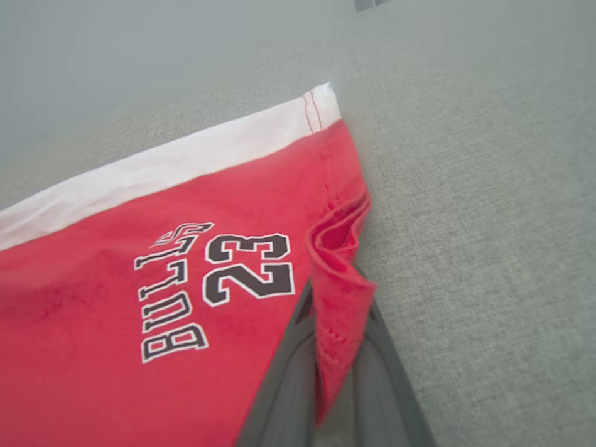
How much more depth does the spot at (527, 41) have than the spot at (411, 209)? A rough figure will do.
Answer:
About 0.05 metres
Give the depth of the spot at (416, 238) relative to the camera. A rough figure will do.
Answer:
About 0.12 metres
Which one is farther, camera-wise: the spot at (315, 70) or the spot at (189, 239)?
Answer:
The spot at (315, 70)
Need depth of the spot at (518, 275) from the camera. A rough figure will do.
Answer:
About 0.10 metres
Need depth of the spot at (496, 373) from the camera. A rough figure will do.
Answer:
About 0.08 metres
